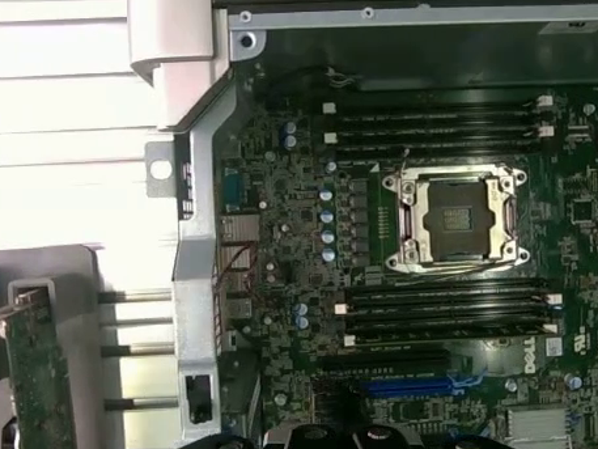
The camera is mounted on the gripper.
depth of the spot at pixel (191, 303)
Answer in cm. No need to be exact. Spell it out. twenty-one centimetres
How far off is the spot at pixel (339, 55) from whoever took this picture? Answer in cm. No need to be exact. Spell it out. twenty-six centimetres
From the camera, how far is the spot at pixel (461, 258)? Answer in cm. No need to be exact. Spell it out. thirty-six centimetres
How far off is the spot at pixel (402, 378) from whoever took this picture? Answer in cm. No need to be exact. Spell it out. thirty-six centimetres
